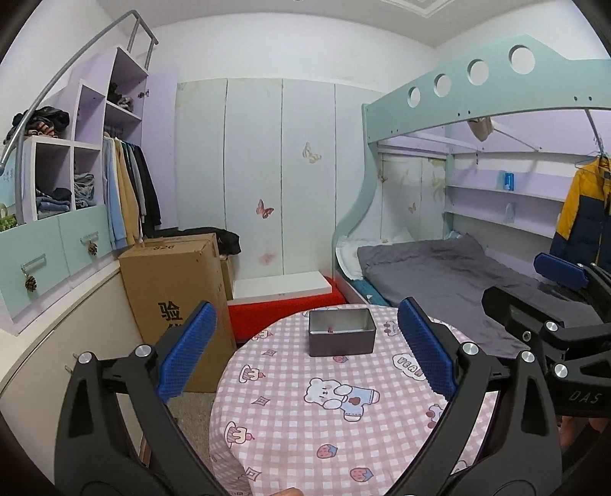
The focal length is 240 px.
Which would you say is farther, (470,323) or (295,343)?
(470,323)

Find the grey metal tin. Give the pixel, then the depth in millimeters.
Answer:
(341, 338), 449 millimeters

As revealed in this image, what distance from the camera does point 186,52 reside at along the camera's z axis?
3.915 feet

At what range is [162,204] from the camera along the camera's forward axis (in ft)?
4.399

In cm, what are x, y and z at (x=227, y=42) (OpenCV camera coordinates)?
(-60.0, -144.8, 125.6)

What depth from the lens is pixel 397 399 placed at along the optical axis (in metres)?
0.321

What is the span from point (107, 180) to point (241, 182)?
0.888 metres

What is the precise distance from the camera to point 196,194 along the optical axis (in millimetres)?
1463

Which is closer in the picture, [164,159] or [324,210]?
[164,159]

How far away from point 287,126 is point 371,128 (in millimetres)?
600

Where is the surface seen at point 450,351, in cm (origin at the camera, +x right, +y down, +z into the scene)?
(5.1, 4.2, 6.5)

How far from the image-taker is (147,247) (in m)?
0.922

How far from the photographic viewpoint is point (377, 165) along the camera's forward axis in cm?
171.4

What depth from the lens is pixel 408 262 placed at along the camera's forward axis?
1454mm

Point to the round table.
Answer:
(290,450)

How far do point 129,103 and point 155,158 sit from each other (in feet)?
1.465

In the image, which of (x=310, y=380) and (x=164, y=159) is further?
(x=164, y=159)

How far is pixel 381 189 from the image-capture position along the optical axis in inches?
69.51

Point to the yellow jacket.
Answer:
(582,214)

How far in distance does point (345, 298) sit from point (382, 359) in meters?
1.159
